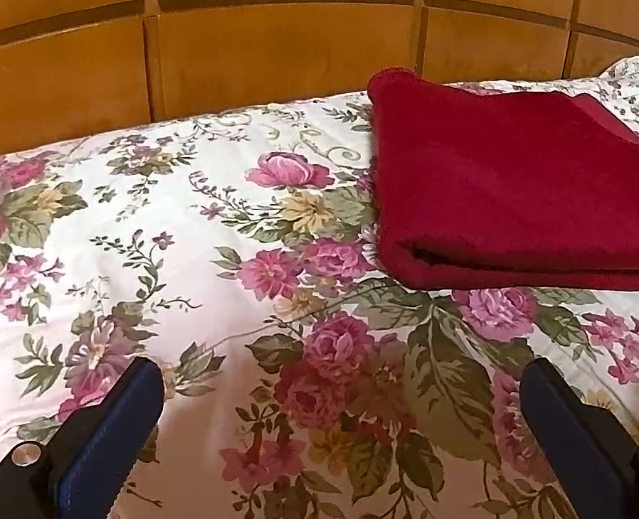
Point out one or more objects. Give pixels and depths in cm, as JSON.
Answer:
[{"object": "flowered quilt", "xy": [172, 307], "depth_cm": 21.9}, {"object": "dark red garment", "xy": [528, 186], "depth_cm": 22.1}]

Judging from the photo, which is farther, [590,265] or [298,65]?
[298,65]

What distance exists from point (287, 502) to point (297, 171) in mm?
260

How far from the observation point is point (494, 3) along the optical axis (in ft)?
1.973

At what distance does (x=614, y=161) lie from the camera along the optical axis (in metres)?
0.226

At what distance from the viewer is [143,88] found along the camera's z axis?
1.599 feet

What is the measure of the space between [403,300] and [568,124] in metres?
0.195

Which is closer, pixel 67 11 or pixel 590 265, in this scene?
pixel 590 265

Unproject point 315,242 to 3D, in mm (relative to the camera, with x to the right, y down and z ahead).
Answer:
(-2, -10, 267)

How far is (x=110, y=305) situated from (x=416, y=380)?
162 mm

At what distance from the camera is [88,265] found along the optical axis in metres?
0.248

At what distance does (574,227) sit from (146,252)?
0.250 metres

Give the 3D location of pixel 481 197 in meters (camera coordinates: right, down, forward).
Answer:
(0.085, -0.032, 0.218)

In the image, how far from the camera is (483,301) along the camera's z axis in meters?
0.228

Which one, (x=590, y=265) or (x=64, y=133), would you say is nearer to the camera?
(x=590, y=265)

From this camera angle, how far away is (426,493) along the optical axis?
0.453 feet

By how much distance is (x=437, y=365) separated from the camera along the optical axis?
18.8cm

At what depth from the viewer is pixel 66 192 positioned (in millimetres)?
313
